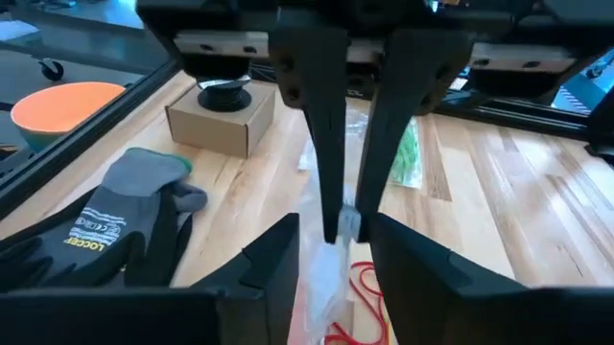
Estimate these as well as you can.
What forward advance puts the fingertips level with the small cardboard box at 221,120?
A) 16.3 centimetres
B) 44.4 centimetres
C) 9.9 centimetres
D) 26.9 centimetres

D

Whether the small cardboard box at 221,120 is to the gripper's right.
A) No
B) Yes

A

